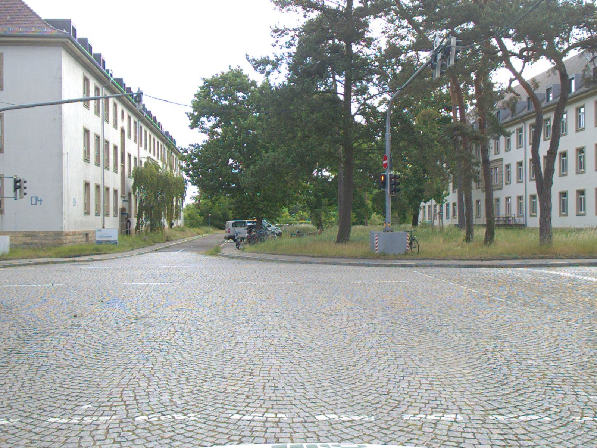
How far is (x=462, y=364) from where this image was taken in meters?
6.60

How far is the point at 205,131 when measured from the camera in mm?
49211

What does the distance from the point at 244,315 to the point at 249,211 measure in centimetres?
3550

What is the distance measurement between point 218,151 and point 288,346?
36.1 metres

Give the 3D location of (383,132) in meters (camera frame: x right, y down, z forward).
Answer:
(4.02, -4.10, 28.43)

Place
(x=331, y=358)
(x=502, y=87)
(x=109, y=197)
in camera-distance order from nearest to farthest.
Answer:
1. (x=331, y=358)
2. (x=502, y=87)
3. (x=109, y=197)

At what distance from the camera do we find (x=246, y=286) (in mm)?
15006

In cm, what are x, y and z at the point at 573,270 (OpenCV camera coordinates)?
(876, 143, 1937)

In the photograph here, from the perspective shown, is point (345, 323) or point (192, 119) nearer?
point (345, 323)

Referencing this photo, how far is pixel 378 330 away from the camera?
344 inches

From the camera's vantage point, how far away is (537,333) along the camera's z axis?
8.63 meters

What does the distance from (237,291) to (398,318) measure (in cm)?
488

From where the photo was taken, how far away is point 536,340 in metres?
8.14

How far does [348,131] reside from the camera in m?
33.8

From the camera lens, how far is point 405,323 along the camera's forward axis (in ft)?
30.5

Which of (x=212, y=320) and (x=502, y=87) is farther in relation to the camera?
(x=502, y=87)

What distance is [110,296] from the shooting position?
13034 mm

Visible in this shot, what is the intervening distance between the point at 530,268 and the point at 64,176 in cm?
2682

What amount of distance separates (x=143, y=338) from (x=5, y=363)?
5.94ft

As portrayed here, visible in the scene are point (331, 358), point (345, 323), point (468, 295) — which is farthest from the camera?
point (468, 295)

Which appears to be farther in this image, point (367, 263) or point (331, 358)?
point (367, 263)

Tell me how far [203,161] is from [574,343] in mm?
40070

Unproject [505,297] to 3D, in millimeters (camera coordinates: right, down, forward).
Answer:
(4389, 1481, 12882)
